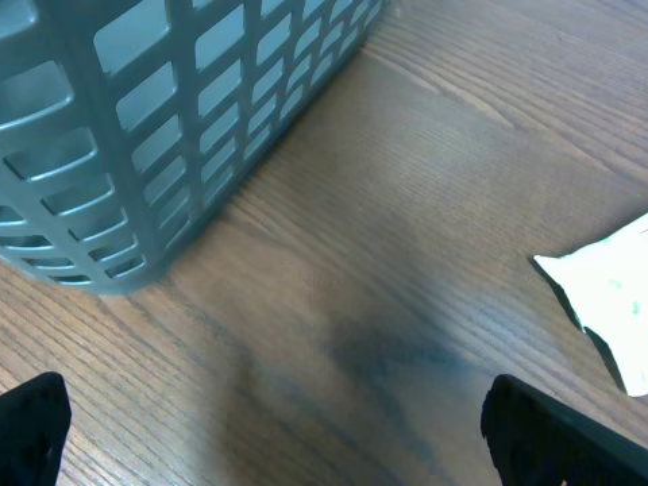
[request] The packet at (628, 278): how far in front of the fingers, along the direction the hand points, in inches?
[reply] 5.7 in
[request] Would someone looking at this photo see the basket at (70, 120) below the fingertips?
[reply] no
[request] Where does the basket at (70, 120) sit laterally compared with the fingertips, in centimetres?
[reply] 4.9 cm to the left
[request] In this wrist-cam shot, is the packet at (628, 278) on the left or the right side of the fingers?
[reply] right
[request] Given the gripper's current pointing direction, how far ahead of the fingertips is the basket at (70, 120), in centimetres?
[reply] 4.0 cm
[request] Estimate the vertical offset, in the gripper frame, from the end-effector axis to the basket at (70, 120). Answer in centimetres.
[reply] 5.2 cm up
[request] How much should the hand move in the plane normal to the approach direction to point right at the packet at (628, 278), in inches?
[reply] 8.0 in to the right, 2.2 in down
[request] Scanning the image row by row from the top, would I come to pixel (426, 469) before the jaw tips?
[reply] no
